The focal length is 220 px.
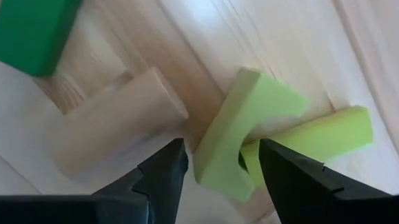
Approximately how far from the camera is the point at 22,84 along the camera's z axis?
0.120 meters

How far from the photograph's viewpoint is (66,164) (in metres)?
0.104

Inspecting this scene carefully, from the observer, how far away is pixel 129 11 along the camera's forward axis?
0.113m

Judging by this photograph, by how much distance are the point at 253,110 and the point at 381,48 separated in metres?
0.089

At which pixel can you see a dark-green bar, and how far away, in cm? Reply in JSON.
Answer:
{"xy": [31, 22], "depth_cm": 10.0}

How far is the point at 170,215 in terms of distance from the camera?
8.0cm

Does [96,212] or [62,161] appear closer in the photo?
[96,212]

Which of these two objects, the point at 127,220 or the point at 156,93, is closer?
the point at 127,220

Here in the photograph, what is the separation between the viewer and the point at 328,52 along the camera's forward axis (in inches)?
4.83

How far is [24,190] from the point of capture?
5.34 inches

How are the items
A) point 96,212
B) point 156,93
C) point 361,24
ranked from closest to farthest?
point 96,212, point 156,93, point 361,24

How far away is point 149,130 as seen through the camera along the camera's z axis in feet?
0.336

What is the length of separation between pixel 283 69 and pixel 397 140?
9.2 centimetres

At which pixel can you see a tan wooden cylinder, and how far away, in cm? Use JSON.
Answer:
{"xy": [118, 134], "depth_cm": 10.2}

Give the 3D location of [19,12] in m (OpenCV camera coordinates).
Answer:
(-0.079, -0.043, 0.098)

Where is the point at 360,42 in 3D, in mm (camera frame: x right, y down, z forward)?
(90, -39, 122)

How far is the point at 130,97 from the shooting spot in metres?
0.102

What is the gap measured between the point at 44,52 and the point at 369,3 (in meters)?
0.166

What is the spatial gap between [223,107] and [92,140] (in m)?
0.066
